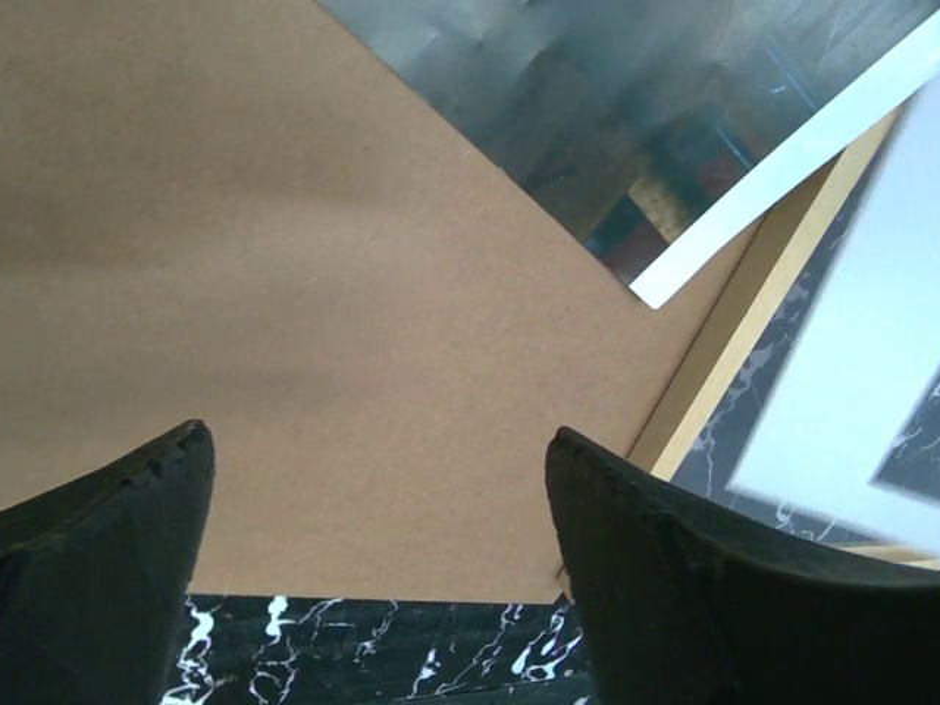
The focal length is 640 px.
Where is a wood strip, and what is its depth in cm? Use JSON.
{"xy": [799, 219], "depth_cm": 23.6}
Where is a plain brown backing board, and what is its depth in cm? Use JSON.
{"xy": [141, 221], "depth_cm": 18.1}
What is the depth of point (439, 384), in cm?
24.5
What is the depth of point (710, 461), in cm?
32.8
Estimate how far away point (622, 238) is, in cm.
23.2
